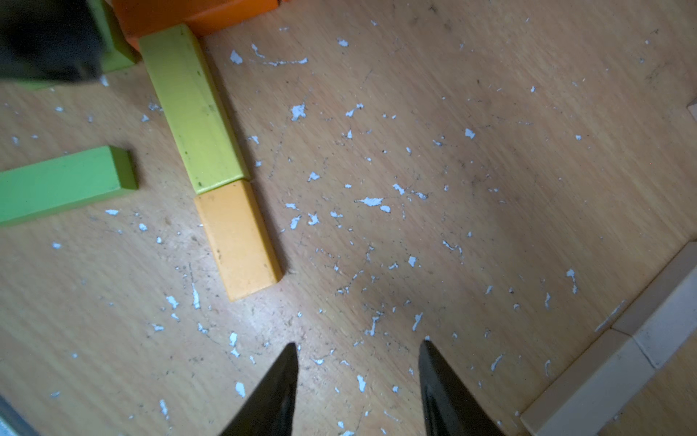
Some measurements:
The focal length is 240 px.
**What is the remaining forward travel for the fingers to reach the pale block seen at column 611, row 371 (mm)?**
approximately 39 mm

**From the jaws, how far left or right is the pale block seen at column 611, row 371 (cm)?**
right 17.0 cm

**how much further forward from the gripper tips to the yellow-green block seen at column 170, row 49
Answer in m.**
approximately 0.102 m

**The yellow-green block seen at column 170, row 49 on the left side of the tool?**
yes

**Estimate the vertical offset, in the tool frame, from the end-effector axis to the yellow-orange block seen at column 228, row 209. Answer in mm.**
up 29 mm

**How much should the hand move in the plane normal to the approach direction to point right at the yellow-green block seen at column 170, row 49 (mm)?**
left 105 mm, up 106 mm

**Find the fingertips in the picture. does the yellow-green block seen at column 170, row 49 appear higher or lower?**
higher

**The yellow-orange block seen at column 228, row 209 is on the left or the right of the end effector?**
left

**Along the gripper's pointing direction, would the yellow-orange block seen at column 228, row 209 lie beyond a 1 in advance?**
yes

